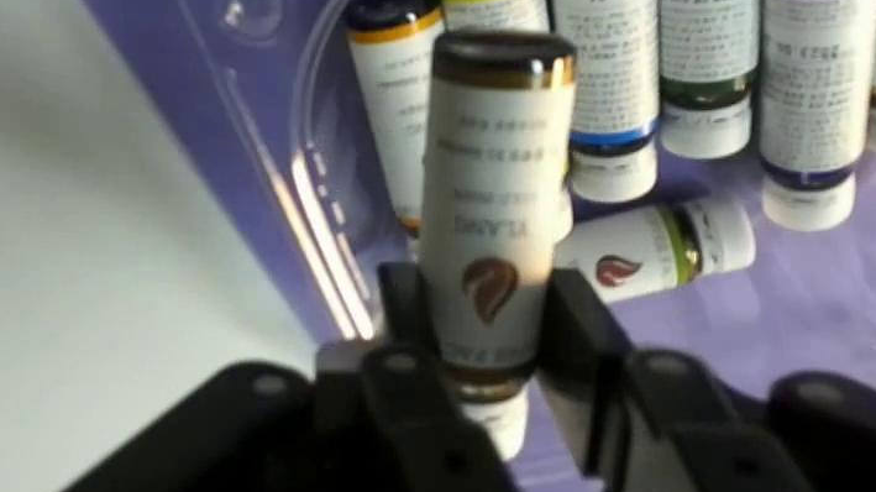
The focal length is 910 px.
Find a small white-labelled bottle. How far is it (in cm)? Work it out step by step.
Pixel: (643, 250)
Edge pixels: (644, 206), (665, 290)
Span in pixels = √((665 − 644)² + (290 − 206)²) = 87 px
Real span ≈ 2.5 cm
Distance from the camera = focal length × real span / span in pixels = 910 × 2.5 / 87 = 26.1 cm
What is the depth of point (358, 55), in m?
0.23
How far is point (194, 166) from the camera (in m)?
0.26
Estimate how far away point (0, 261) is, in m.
0.28
